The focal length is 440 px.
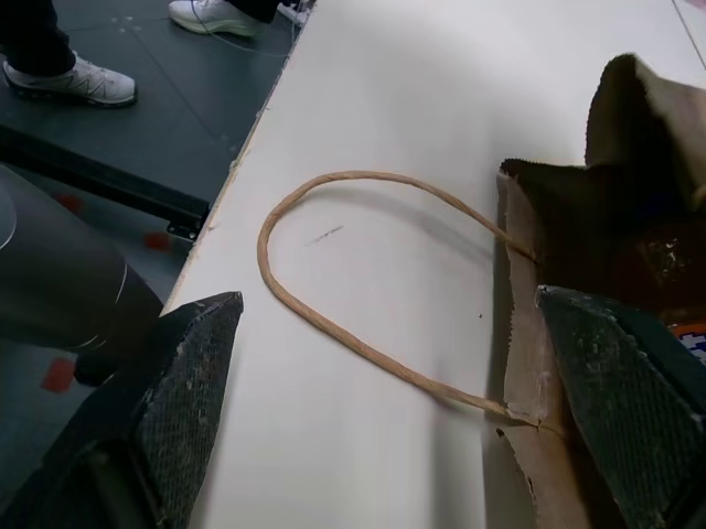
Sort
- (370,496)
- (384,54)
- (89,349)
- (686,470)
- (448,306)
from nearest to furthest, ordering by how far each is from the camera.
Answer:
(686,470) → (370,496) → (448,306) → (384,54) → (89,349)

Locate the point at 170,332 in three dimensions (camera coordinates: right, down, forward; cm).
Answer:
(-3.1, 1.2, 7.5)

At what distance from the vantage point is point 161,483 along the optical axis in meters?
0.062

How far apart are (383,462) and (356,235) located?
0.279 feet

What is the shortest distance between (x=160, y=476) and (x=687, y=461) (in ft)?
0.250

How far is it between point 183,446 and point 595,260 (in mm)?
167

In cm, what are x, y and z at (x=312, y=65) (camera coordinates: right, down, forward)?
(-1.8, -10.3, 22.4)

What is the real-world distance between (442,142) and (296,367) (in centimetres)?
14.8

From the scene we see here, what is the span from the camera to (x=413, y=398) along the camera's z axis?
0.150 m

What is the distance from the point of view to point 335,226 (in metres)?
0.175

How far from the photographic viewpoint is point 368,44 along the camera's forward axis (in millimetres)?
255

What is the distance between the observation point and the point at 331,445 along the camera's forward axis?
133mm

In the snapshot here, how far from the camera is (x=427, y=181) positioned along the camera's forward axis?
0.682 ft

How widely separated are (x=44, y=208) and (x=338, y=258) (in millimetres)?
228

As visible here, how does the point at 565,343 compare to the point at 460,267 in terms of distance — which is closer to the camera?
the point at 565,343

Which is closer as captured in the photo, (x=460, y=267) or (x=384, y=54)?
(x=460, y=267)

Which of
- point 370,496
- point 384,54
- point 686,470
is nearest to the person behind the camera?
point 686,470

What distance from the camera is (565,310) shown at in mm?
92

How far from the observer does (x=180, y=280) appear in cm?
14.1

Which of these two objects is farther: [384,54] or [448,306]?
[384,54]

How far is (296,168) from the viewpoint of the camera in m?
0.183

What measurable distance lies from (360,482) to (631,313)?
0.091 m

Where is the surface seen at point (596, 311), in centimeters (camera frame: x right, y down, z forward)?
(4.7, 0.9, 8.1)
